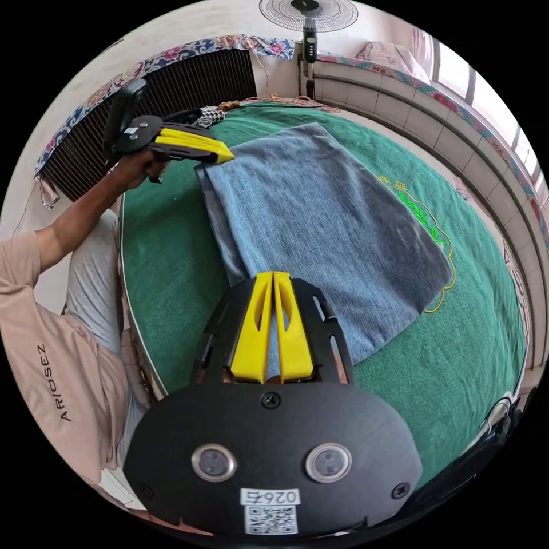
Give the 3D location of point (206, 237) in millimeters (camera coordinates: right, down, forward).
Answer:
(-102, -61, 218)

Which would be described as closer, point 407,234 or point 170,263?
point 407,234

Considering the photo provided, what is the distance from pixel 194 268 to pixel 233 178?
14.3 centimetres

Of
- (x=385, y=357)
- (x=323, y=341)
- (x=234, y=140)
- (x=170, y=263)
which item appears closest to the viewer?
(x=323, y=341)

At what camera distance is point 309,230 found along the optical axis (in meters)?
0.193

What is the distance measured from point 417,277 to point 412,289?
0.054ft

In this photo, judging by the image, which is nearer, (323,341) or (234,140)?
(323,341)

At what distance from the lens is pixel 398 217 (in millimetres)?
165

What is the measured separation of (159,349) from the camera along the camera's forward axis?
17.2cm

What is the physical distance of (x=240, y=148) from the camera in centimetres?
22.9

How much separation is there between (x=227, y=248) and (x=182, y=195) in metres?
0.205

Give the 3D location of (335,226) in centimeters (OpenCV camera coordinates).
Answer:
(7.7, -6.7, 19.1)

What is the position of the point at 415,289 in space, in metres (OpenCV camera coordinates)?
(0.172, 0.013, 0.153)

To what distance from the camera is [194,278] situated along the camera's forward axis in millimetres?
199

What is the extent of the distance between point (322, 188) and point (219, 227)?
0.510 ft

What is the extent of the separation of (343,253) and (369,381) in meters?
0.158

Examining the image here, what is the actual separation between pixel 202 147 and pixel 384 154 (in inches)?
16.39

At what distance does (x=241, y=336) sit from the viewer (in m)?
0.073

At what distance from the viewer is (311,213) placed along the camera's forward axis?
0.653ft

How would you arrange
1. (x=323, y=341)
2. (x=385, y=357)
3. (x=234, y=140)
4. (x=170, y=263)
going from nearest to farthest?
(x=323, y=341), (x=385, y=357), (x=170, y=263), (x=234, y=140)

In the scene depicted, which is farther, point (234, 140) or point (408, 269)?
point (234, 140)

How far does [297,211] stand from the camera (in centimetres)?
20.1

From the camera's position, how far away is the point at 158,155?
0.159 m
